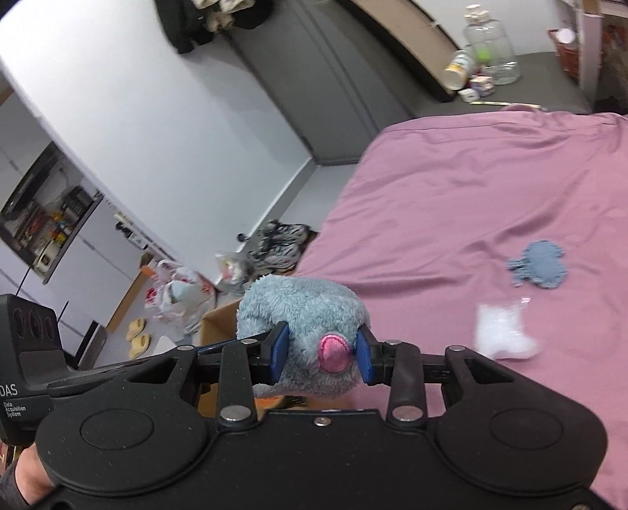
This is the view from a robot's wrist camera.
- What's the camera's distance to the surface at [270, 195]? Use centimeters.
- Estimated at 152.1 cm.
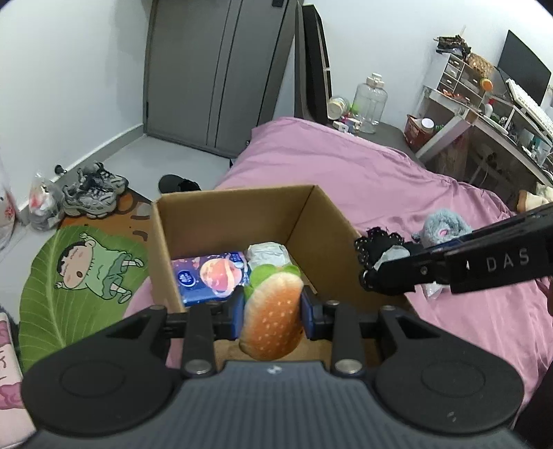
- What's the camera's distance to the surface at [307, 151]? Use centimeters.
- Estimated at 50.0 cm.
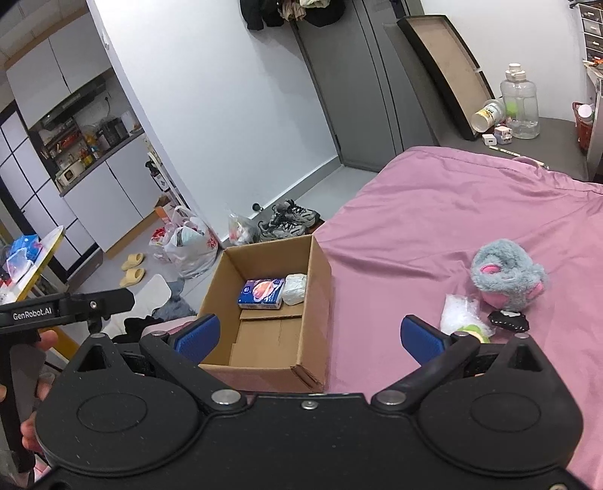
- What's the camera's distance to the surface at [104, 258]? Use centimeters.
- Estimated at 216.6 cm.
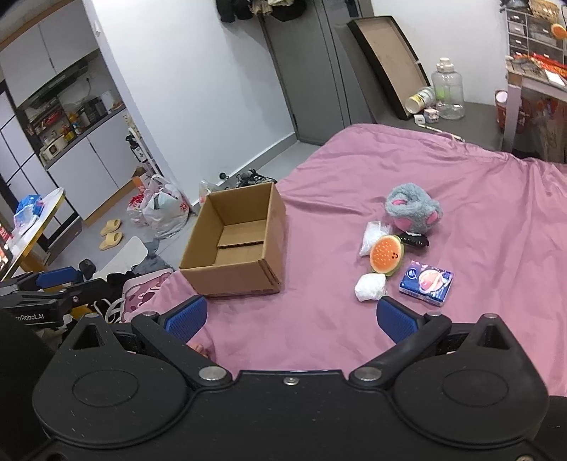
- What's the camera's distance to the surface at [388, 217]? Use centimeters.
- Estimated at 48.7 cm.
